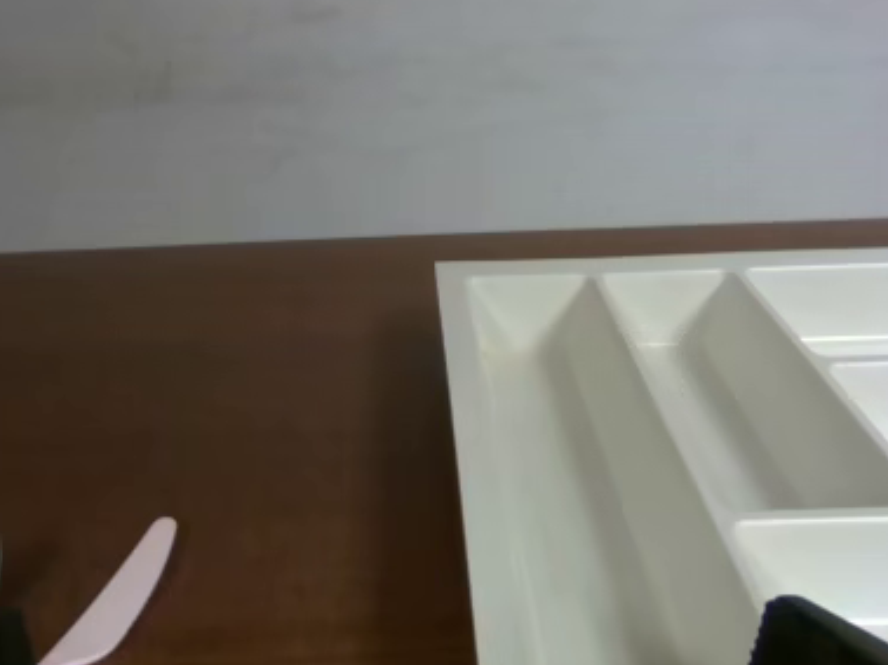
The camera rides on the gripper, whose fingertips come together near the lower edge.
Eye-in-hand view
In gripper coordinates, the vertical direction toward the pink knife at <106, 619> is down.
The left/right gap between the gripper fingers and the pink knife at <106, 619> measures 4.6 inches to the left.
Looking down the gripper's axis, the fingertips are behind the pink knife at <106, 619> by 6.3 inches.
